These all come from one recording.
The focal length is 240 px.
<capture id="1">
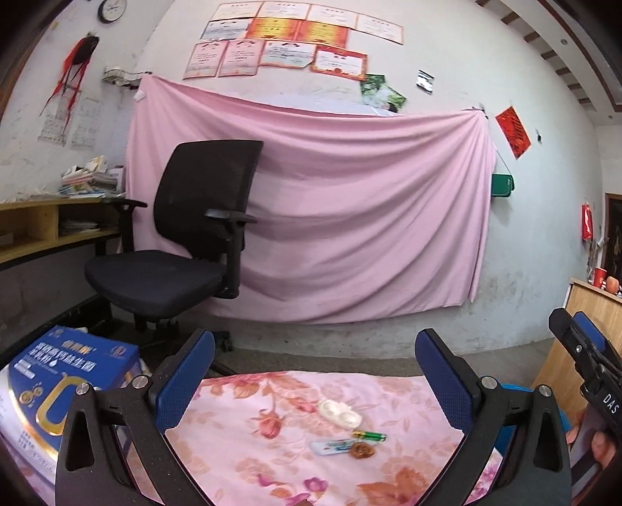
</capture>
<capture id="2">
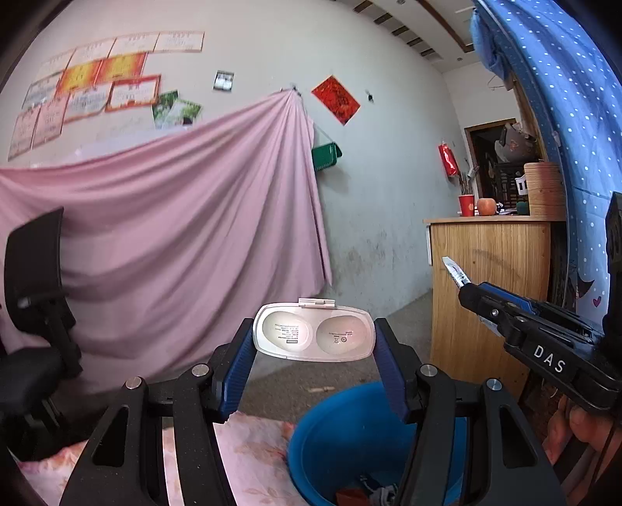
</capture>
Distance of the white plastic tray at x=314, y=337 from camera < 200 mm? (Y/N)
Y
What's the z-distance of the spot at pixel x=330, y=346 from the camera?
103 mm
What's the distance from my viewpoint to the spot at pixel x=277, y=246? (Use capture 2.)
1089 mm
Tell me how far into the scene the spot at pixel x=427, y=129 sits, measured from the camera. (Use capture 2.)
2106 mm
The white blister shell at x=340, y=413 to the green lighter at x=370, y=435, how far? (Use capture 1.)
49 mm
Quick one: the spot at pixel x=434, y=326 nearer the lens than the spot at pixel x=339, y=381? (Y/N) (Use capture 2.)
Y
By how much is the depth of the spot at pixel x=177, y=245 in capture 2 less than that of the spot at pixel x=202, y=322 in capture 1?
252 mm
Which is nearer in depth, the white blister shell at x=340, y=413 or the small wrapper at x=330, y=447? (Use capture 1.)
the small wrapper
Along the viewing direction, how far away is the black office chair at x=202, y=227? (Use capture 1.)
825 mm
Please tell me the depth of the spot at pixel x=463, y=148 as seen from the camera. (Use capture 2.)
2789 mm
